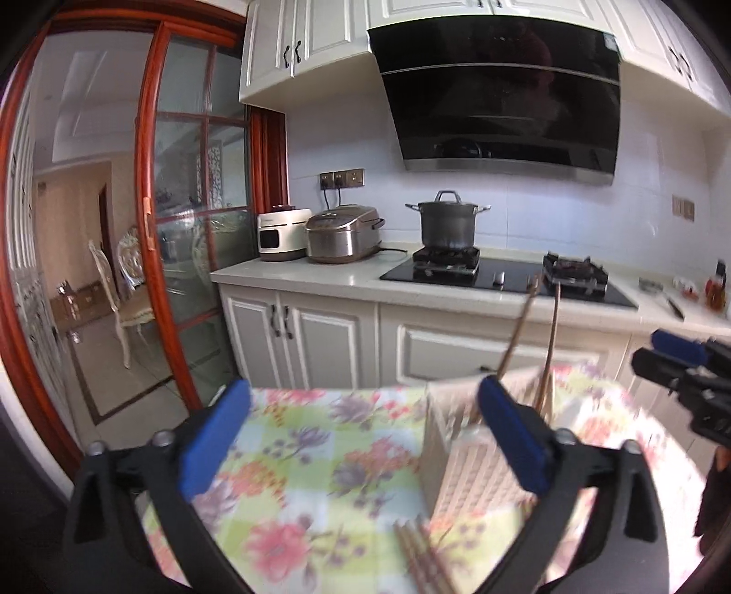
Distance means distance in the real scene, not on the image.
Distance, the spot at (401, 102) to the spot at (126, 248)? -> about 3.077 m
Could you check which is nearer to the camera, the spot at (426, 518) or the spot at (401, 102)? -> the spot at (426, 518)
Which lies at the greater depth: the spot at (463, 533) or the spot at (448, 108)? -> the spot at (448, 108)
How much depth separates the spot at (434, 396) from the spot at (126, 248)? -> about 1.984 m
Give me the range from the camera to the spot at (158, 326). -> about 1.001 m
